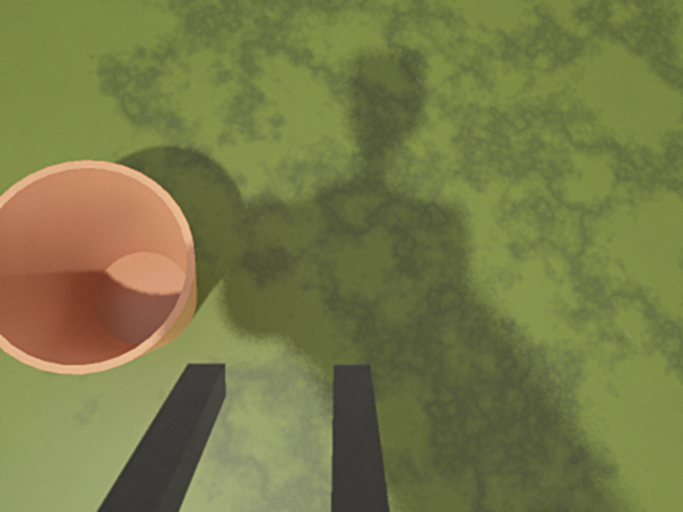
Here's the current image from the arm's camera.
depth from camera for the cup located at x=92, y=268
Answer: Looks like 30.8 centimetres.
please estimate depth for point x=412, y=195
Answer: 35.7 centimetres, roughly.
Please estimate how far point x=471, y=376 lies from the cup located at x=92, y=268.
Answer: Approximately 22.2 centimetres.
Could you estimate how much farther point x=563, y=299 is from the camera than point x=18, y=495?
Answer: My estimate is 5.7 centimetres.
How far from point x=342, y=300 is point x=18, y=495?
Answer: Roughly 19.9 centimetres.
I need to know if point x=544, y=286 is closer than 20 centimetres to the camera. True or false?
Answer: False.
